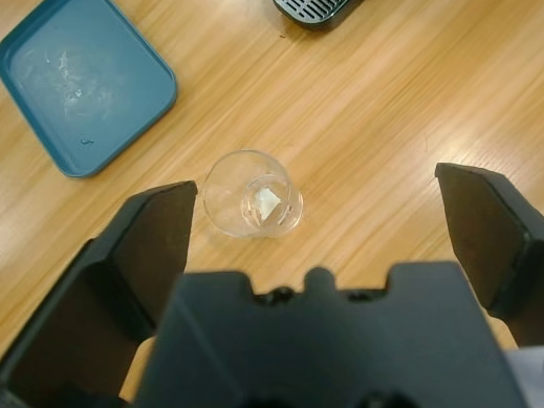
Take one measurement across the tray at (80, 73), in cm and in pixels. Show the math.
Physical size ~ 17.1 cm
Opposite edges: (29, 123), (136, 28)
Size in the image = sqrt((136 - 29)**2 + (123 - 28)**2) = 143 px
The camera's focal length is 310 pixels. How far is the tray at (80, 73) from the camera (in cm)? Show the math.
Depth = focal length * physical size / size in the image = 310 * 17.1 / 143 = 37.1 cm
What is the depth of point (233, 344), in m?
0.046
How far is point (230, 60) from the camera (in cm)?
35.6
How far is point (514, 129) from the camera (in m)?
0.308
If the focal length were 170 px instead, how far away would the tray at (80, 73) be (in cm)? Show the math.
Depth = focal length * physical size / size in the image = 170 * 17.1 / 143 = 20.3 cm
